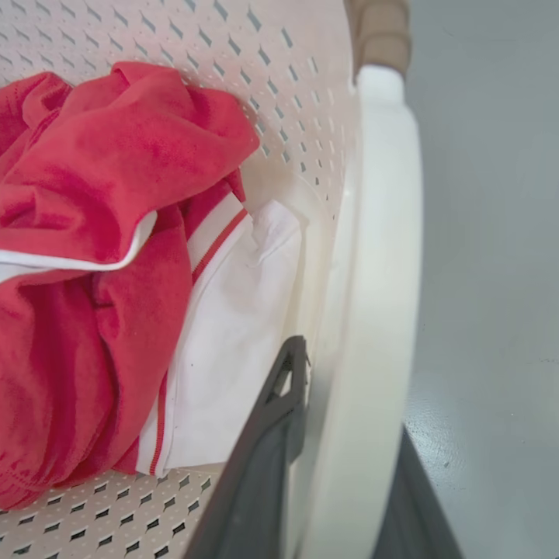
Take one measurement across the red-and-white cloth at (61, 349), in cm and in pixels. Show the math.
True size ≈ 18.8 cm
Endpoints: (0, 506), (172, 69)
Size in pixels = √((172 - 0)² + (506 - 69)²) = 470 px
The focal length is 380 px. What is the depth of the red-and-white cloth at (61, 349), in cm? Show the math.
Distance from the camera = focal length · true size / size in pixels = 380 · 18.8 / 470 = 15.2 cm
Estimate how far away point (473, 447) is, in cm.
19.9
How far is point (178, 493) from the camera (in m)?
0.184
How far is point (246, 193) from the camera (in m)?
0.194
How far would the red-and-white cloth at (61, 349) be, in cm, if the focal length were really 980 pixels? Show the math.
Distance from the camera = focal length · true size / size in pixels = 980 · 18.8 / 470 = 39.2 cm
